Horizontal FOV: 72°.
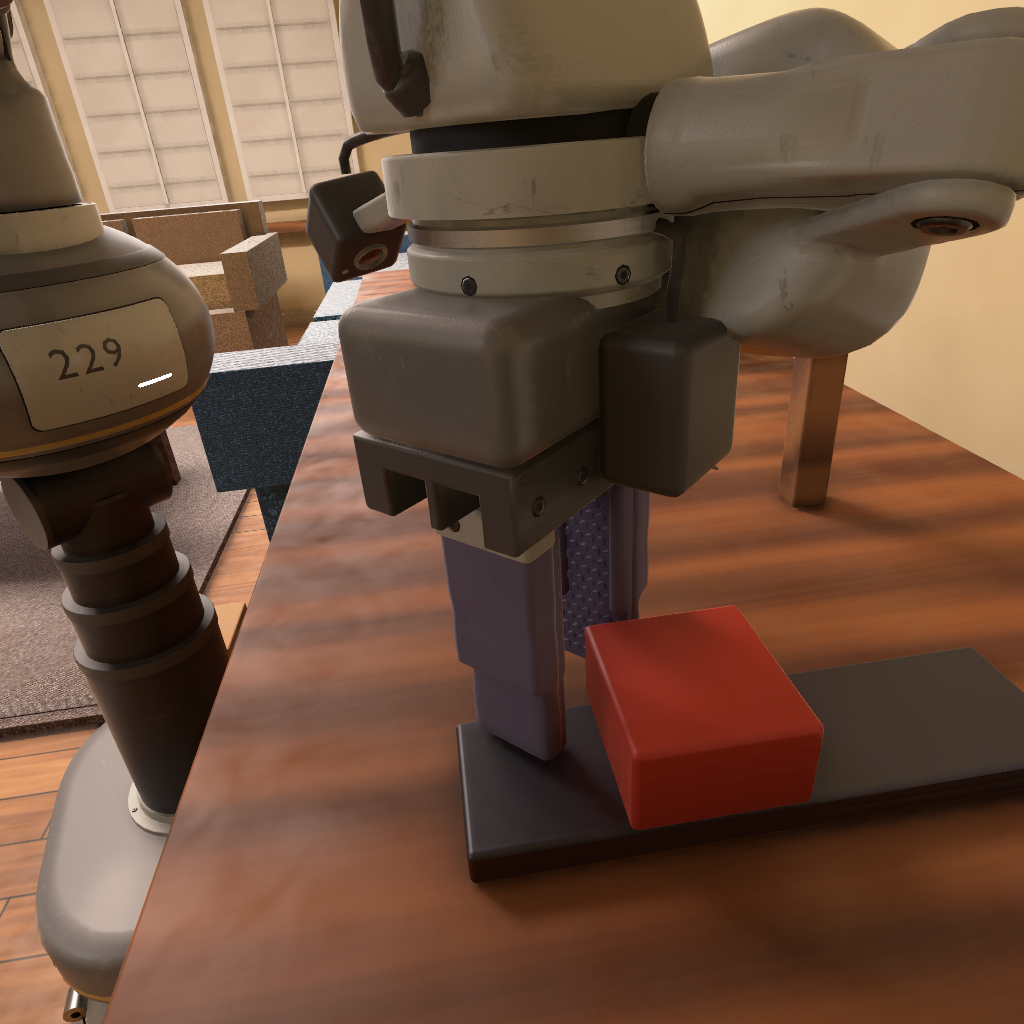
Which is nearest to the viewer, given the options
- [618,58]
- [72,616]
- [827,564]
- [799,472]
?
[618,58]

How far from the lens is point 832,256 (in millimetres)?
138

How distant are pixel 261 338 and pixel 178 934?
370.1cm

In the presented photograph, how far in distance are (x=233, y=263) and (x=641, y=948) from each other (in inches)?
138.45

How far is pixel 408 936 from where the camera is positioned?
17.8 cm

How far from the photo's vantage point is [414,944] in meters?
0.176

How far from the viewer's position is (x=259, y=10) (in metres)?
4.024

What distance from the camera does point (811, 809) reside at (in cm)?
19.2

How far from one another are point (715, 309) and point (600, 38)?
5.7 cm

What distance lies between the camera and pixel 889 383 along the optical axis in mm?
860

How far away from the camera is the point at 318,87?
4230 millimetres

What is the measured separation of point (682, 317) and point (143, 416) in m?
0.640

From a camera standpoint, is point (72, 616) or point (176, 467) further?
point (176, 467)

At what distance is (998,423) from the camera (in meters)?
0.700

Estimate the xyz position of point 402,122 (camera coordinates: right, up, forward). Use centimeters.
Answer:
(-2.2, 7.9, 14.1)

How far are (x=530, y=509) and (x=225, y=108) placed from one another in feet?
16.954

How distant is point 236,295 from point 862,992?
356.3cm

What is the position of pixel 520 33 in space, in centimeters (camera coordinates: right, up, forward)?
(0.1, 8.0, 11.7)

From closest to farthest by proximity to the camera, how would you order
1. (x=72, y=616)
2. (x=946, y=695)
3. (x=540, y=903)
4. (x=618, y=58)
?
(x=618, y=58), (x=540, y=903), (x=946, y=695), (x=72, y=616)

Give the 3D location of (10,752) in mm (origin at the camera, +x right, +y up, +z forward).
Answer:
(-1027, -493, 1430)

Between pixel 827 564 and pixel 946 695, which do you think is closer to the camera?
pixel 946 695

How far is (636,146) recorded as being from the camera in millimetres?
132

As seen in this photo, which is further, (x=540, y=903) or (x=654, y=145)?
(x=540, y=903)
